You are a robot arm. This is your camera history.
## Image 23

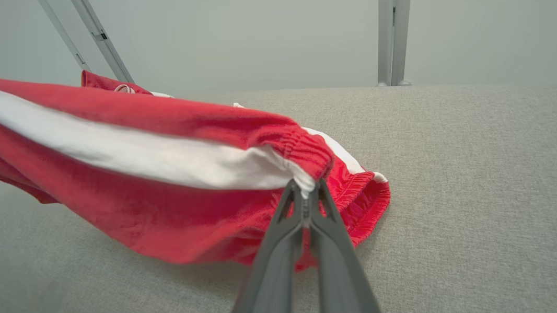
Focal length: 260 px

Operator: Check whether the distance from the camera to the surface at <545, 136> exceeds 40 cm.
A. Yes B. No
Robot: B
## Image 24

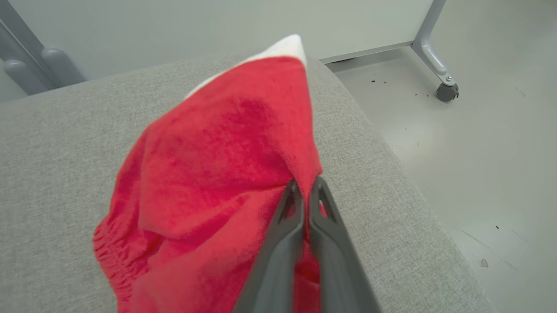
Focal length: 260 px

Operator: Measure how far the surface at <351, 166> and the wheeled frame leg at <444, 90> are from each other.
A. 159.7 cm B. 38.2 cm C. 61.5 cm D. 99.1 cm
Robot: C
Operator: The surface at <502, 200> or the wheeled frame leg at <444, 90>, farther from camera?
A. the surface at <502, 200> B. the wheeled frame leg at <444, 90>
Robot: B
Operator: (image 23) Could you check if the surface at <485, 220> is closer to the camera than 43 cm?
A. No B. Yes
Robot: B
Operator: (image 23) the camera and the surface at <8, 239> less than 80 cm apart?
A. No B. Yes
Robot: B
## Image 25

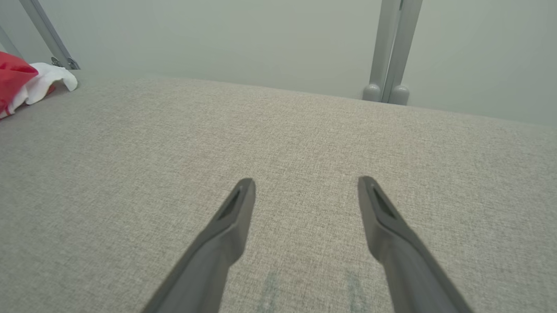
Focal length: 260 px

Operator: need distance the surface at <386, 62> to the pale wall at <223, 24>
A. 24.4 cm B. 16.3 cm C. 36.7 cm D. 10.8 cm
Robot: C
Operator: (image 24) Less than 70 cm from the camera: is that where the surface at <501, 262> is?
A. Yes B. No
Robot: A
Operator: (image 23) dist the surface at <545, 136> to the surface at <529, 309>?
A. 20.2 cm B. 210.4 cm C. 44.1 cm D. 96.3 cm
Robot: A
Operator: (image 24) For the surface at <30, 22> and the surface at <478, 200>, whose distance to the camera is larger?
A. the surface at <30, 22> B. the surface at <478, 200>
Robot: B
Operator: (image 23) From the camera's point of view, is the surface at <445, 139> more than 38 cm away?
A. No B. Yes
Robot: A
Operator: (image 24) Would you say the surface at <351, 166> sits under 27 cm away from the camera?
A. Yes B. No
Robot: A
